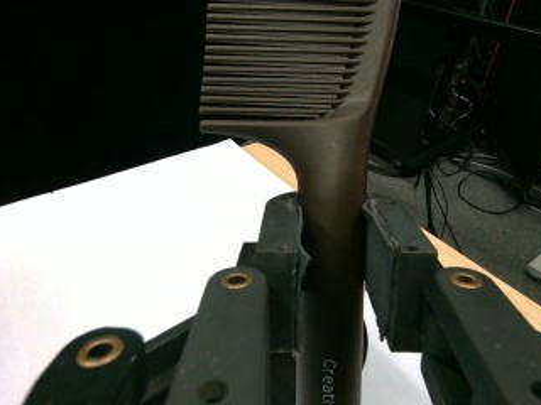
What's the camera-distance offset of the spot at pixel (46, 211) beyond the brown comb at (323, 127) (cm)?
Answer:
35.7 cm
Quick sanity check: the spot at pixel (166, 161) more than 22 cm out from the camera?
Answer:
yep
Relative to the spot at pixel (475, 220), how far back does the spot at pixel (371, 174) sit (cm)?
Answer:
27.0 cm
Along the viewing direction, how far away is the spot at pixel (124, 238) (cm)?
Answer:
40.0 cm
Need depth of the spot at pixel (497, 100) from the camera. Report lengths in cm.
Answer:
157.1 cm
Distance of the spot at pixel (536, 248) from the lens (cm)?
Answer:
123.3 cm
